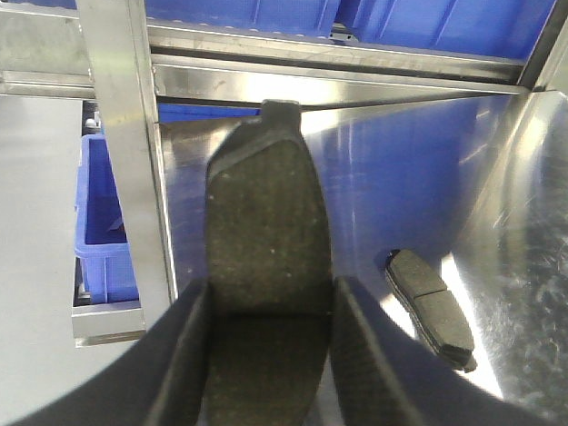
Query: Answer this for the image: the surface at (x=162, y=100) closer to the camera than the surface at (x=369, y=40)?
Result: Yes.
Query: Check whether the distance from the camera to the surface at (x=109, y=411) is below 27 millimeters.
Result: No.
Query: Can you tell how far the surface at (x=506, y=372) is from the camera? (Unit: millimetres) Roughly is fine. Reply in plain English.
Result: The camera sees the surface at (x=506, y=372) at a depth of 336 millimeters.
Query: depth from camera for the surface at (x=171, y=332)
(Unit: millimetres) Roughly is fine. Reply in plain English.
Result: In camera coordinates, the surface at (x=171, y=332) has a depth of 88 millimeters.
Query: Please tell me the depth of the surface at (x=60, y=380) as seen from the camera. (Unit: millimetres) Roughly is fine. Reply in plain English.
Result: The range from the camera to the surface at (x=60, y=380) is 1097 millimeters.
